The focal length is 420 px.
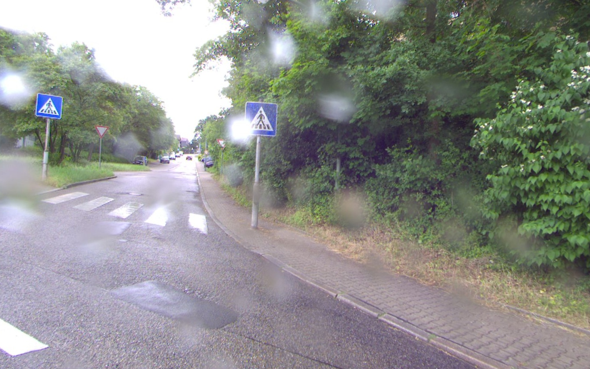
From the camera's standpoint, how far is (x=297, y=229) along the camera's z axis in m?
10.9

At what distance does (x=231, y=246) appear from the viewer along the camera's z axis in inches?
344

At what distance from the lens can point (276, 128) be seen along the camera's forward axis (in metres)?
11.0

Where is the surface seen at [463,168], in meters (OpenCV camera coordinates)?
(3.32, -0.30, 8.23)

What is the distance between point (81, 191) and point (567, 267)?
50.3ft

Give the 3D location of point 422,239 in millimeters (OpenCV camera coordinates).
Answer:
(2547, 1050, 8373)

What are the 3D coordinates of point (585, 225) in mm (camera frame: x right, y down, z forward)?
(3909, 533, 5580)

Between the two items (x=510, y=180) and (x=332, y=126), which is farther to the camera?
(x=332, y=126)

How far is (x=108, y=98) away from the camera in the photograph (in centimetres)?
2027

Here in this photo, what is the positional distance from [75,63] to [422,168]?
17.2 metres

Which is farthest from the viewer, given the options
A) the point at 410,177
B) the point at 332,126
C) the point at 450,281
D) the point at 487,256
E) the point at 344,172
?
the point at 344,172

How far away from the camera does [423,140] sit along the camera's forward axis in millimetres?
10251

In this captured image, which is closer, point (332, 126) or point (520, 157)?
point (520, 157)

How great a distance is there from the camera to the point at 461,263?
24.1ft

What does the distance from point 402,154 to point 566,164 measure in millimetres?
3736

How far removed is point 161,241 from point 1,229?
2701 mm

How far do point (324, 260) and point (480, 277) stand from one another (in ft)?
8.71

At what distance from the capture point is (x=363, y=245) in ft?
29.0

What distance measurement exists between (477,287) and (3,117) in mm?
20531

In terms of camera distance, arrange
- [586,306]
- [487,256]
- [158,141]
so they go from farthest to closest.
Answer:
1. [158,141]
2. [487,256]
3. [586,306]

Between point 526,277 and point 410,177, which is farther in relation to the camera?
point 410,177

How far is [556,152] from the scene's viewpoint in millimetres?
5700

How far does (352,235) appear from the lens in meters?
9.43
